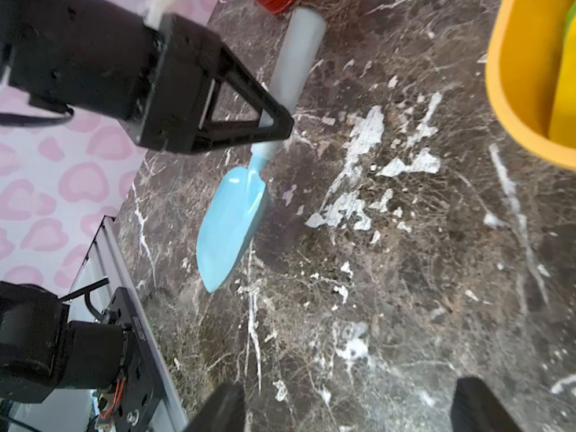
If you kept only the pixel columns with index below width / 2, would the part of the storage box at (511, 76) still be visible?
No.
If I flick the storage box at (511, 76) sideways toward whichever left-or-right border of the image is closest, does it go right or left?
Right.
